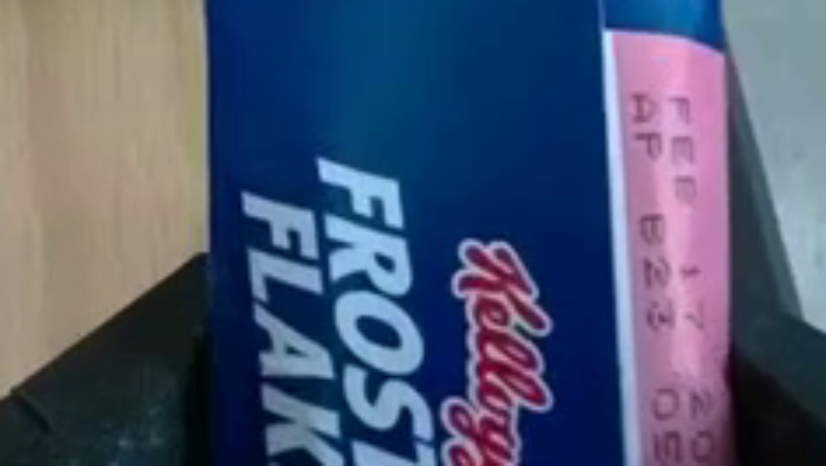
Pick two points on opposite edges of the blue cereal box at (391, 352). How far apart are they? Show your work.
Real size ≈ 3.6 cm
Opposite edges: (211, 352), (726, 352)
Apparent size = 726 - 211 = 515 px
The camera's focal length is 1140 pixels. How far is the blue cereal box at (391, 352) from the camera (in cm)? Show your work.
Distance from the camera = focal length · real size / apparent size = 1140 · 3.6 / 515 = 8.0 cm
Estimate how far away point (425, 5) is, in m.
0.08
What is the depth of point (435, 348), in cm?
7.7
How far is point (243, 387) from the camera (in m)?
0.08
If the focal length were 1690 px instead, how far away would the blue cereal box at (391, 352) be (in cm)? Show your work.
Distance from the camera = focal length · real size / apparent size = 1690 · 3.6 / 515 = 11.8 cm
